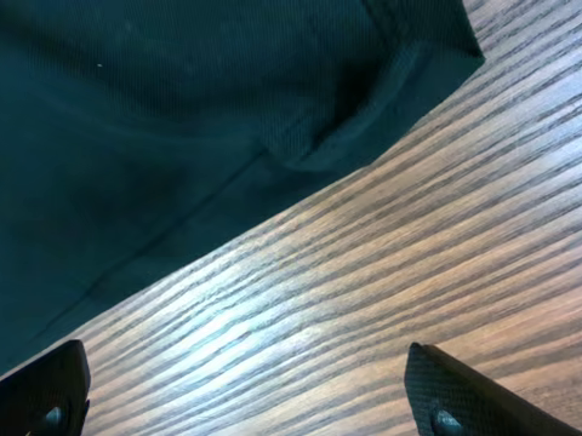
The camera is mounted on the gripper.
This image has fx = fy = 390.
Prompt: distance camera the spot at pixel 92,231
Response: 5.9 inches.

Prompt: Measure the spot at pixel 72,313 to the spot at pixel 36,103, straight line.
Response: 3.7 inches.

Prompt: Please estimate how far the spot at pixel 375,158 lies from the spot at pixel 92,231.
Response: 4.4 inches.

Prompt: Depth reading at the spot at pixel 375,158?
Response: 5.3 inches.

